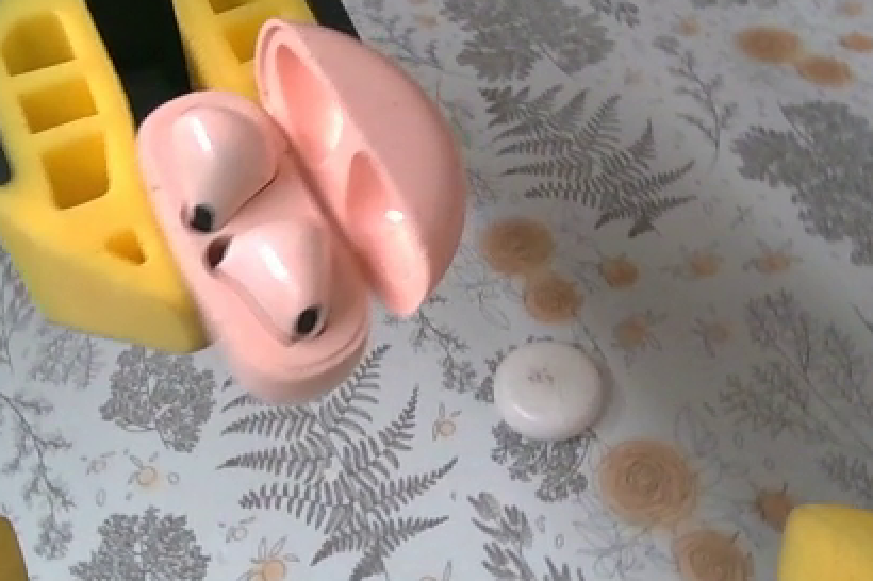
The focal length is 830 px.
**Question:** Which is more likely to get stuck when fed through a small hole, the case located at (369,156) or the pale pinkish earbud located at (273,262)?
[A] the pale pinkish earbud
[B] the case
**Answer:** B

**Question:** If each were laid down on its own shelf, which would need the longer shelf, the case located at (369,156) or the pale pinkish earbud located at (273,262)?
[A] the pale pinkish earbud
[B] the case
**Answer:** B

